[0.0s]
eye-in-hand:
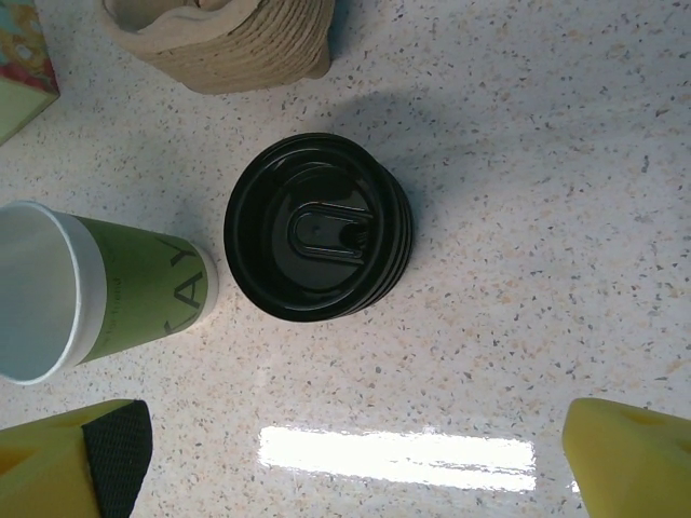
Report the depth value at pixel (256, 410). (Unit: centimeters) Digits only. 27.7
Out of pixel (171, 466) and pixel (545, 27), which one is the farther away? pixel (171, 466)
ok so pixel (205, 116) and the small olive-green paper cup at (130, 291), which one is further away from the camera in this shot pixel (205, 116)
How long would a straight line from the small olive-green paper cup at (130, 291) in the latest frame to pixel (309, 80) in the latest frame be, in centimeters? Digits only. 16.3
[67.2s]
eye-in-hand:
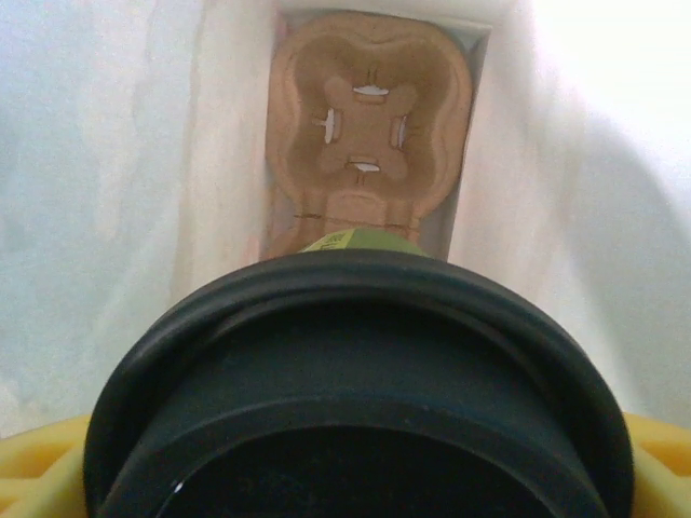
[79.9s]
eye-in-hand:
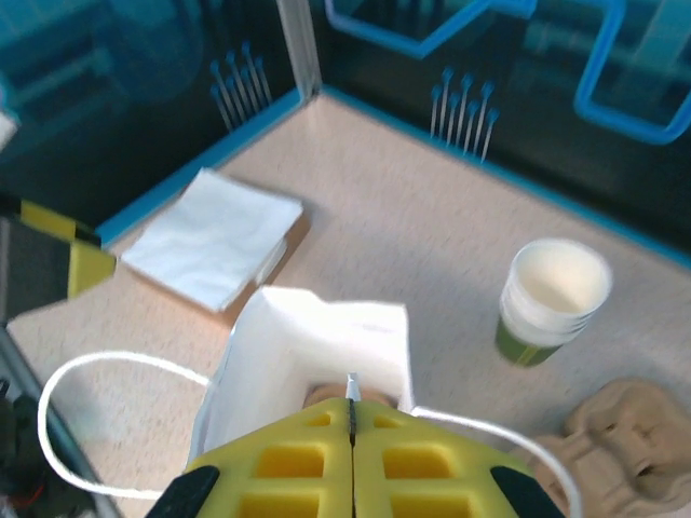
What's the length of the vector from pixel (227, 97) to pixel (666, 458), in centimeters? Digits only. 85.5
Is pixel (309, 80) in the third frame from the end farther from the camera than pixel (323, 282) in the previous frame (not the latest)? Yes.
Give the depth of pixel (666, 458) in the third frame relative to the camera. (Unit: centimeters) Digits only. 40.7
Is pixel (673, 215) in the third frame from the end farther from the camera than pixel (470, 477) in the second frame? Yes.
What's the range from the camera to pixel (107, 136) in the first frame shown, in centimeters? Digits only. 33.6
